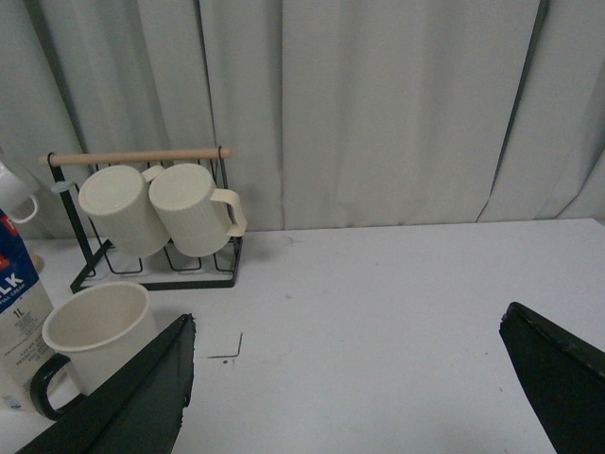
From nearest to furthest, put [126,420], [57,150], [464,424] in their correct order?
[126,420]
[464,424]
[57,150]

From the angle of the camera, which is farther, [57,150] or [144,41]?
[57,150]

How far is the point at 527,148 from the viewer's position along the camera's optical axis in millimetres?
556

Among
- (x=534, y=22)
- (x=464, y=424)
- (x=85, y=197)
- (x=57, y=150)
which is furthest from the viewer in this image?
(x=57, y=150)

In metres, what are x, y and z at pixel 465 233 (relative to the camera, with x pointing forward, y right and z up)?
(0.636, 0.276, -0.003)

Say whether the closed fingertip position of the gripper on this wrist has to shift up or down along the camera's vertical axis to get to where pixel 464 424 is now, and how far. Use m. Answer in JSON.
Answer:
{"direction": "down", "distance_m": 0.155}

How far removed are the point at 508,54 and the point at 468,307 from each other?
328mm

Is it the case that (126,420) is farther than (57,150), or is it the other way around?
(57,150)

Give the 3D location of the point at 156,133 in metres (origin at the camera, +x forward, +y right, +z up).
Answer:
(0.540, -0.211, 0.141)

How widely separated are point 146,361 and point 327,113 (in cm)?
48.7

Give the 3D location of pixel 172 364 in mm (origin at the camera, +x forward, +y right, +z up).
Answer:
(84, -29, -30)

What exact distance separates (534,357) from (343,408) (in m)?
0.309

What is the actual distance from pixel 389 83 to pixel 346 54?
2.84 inches

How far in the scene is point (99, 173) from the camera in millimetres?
445

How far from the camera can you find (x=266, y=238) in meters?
0.639

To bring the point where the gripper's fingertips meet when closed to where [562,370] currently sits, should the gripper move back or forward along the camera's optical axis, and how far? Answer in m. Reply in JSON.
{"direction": "back", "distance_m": 0.022}

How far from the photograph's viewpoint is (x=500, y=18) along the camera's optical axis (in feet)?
1.490

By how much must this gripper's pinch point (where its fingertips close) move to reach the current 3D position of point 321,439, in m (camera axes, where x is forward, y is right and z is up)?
(0.236, 0.009, -0.164)

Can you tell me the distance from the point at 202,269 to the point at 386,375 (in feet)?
0.970

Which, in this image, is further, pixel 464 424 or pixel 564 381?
pixel 464 424

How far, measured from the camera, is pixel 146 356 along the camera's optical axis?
81mm

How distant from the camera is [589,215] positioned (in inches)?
26.02

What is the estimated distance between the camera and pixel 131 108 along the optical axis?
51.1 centimetres

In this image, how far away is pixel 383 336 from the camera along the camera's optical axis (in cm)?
44.0

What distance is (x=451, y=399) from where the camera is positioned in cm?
36.6

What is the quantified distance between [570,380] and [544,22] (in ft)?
1.770

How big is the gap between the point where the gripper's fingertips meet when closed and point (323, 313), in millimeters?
384
